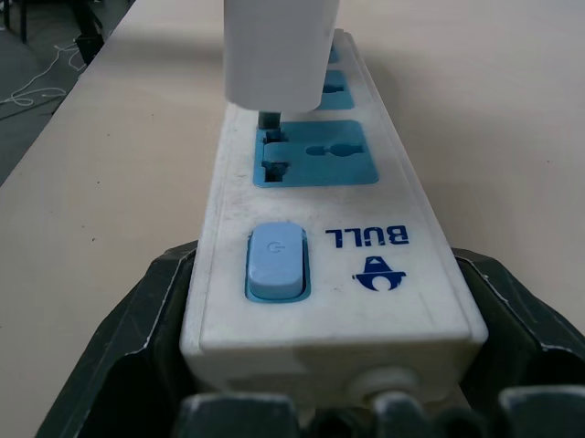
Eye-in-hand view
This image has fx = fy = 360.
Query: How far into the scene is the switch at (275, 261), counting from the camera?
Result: 68 millimetres.
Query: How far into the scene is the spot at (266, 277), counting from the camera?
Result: 66 millimetres.
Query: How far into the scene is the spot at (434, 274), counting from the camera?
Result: 68 millimetres.
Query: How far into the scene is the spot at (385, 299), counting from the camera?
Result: 65 millimetres.
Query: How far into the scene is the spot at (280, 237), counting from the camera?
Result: 72 millimetres.
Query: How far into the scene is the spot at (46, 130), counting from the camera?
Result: 191 millimetres.
